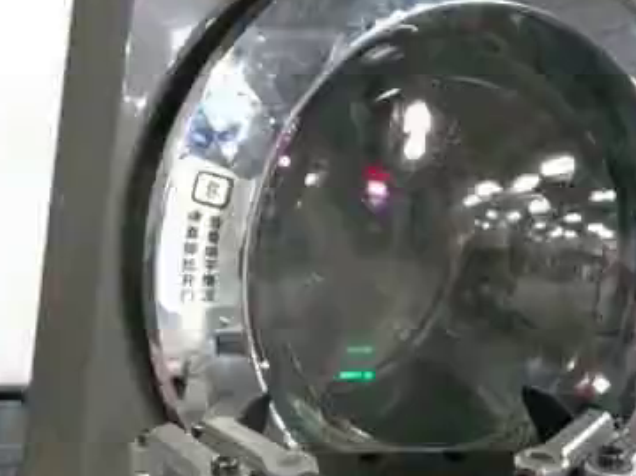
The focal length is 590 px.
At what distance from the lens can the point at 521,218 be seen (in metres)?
0.522

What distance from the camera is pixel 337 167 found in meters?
0.453

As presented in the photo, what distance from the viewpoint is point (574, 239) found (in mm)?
525

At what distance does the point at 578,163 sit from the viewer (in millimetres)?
527

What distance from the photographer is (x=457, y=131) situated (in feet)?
1.630

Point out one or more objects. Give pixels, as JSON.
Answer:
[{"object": "door", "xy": [465, 218]}]
